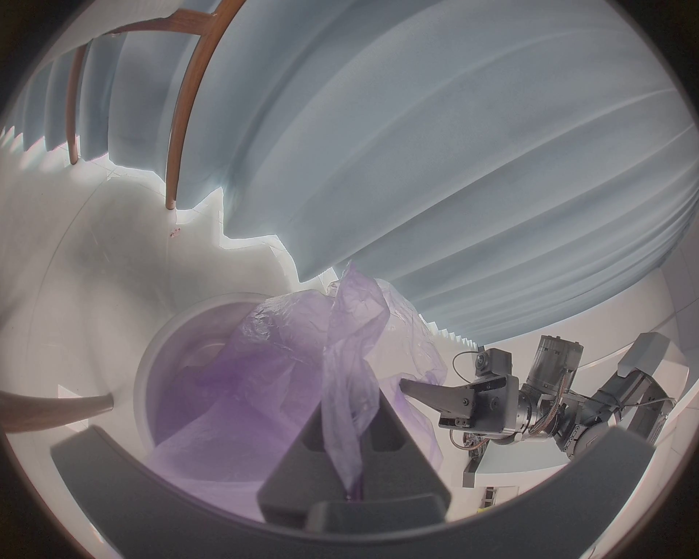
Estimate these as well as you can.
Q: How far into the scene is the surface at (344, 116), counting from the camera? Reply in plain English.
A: I'd estimate 21.3cm.
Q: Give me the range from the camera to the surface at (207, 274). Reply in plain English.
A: I'd estimate 35.3cm.
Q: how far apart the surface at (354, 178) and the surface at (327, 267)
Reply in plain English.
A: 21.9cm
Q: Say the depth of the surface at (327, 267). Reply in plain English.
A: Roughly 46.4cm.
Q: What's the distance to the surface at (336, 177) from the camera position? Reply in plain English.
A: Depth: 34.5cm.
